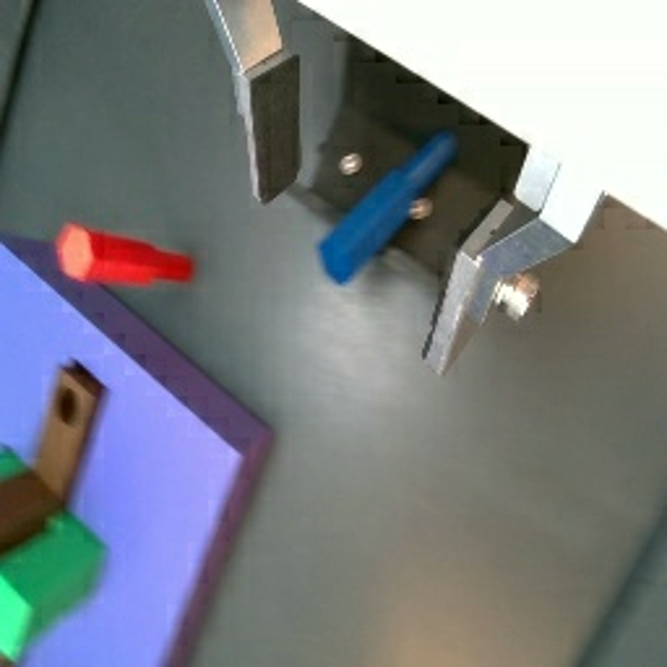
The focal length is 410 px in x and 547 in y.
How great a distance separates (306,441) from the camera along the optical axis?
29.5 cm

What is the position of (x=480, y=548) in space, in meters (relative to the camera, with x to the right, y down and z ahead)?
(0.102, 0.105, 0.267)

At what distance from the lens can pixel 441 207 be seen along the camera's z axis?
259mm

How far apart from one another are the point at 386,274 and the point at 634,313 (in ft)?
0.487

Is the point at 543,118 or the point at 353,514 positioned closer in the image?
the point at 543,118

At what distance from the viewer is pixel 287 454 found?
0.299m

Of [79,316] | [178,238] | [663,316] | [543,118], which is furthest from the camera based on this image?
[178,238]

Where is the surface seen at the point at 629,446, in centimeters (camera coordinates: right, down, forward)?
(18.3, 5.0, 24.3)

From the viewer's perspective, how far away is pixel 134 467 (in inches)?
10.61

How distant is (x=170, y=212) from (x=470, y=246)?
0.879ft

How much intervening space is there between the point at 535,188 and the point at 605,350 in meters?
0.193

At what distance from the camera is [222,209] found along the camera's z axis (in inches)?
11.99

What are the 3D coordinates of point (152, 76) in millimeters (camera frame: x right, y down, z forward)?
(-135, -152, 315)

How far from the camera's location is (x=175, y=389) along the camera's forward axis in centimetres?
26.8

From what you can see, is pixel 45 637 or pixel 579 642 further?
pixel 45 637

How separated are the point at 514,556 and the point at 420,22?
0.263m

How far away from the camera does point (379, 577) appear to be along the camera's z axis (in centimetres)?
28.5

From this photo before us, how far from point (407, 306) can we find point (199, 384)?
0.499ft

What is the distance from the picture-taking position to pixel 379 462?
11.12 inches

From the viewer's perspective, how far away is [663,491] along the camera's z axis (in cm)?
24.0

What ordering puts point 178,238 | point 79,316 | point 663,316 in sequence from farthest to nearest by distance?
point 178,238
point 79,316
point 663,316

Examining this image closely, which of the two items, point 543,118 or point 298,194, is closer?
point 543,118

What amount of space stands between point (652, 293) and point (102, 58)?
0.411 m
